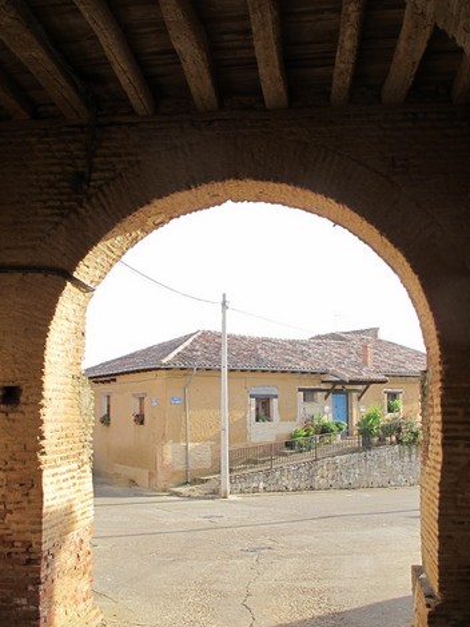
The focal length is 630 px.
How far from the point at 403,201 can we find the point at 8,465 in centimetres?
369

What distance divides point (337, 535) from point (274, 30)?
30.9ft

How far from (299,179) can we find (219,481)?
1550 cm

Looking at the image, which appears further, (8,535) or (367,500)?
(367,500)

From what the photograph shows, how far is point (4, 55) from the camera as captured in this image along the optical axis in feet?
15.2

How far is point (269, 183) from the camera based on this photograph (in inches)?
203

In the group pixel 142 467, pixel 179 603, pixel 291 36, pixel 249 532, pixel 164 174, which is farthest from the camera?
pixel 142 467

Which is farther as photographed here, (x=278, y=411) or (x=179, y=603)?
(x=278, y=411)

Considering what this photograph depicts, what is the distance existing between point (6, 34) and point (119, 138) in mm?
1315

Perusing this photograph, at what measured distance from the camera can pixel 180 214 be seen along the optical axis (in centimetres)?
583

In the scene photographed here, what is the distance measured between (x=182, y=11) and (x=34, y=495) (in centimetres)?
359

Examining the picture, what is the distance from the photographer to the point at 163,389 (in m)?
20.2

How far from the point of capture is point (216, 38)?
14.5 ft

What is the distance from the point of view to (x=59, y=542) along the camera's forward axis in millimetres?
5091

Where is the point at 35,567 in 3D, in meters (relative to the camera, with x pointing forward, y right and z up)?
(4.80, -1.52, -1.94)

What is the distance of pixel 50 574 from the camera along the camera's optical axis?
16.2 ft

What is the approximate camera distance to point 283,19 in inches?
164

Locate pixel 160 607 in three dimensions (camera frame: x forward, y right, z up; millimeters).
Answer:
(6520, -776, -3077)

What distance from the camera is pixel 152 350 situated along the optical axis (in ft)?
78.7

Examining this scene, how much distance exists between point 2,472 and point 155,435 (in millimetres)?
15588

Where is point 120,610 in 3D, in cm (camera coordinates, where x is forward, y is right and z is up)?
(634, -116, -301)

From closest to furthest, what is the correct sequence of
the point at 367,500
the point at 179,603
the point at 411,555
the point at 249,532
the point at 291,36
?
the point at 291,36 < the point at 179,603 < the point at 411,555 < the point at 249,532 < the point at 367,500
